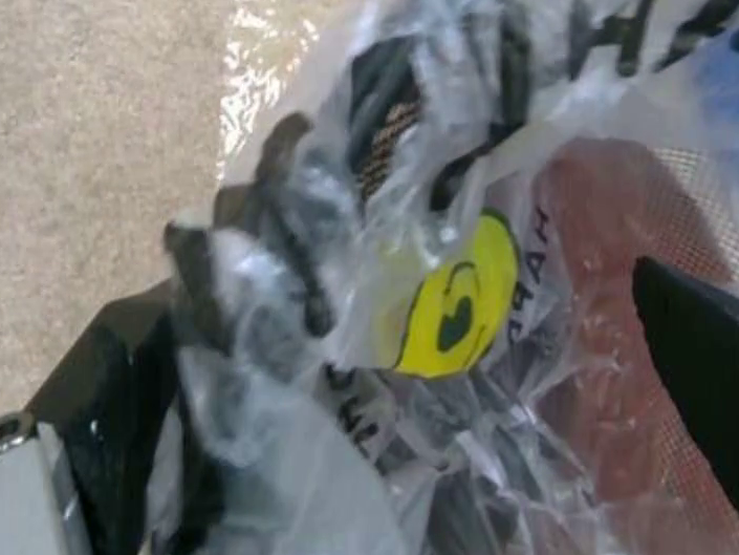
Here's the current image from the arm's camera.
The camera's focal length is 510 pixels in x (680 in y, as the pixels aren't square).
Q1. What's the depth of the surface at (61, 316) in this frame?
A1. 32.8 centimetres from the camera.

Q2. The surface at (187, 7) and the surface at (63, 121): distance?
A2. ~9.6 centimetres

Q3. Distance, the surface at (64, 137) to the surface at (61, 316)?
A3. Somewhere around 8.6 centimetres.

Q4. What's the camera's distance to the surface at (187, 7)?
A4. I'd estimate 33.3 centimetres.

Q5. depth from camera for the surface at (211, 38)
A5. 33.4 centimetres or so.

